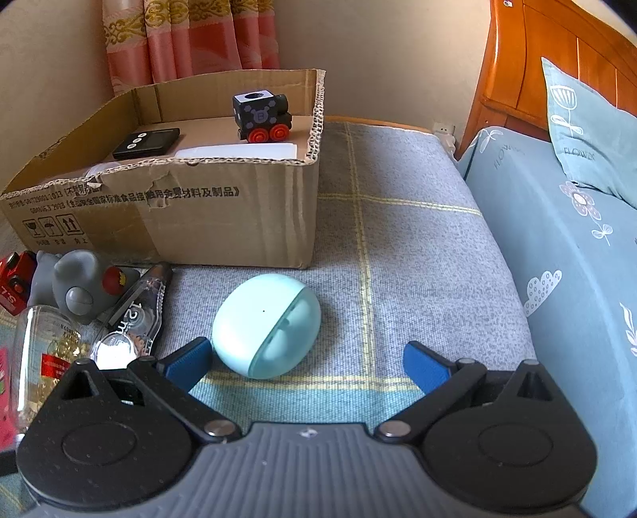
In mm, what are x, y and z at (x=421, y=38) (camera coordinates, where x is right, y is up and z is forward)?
(377, 776, 694)

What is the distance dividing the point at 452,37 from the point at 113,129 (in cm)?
102.7

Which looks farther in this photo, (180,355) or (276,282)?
(276,282)

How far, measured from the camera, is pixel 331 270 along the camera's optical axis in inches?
7.30

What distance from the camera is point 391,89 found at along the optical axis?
33.86 inches

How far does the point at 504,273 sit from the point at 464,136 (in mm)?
905

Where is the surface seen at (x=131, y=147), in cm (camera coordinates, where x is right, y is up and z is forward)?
(-18.9, 13.5, 25.7)

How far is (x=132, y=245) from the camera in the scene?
0.540ft

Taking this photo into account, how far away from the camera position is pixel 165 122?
32.7cm

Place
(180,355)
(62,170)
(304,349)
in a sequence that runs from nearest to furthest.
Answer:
(180,355), (304,349), (62,170)

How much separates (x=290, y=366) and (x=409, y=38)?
1.052 m

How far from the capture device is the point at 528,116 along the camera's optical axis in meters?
0.648

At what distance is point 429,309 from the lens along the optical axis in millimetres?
168

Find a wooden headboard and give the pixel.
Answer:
(557, 52)

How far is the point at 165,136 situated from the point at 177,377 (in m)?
0.277

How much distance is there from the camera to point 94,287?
130 mm

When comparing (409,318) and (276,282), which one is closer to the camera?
(276,282)

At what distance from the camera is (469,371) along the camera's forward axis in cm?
8.2
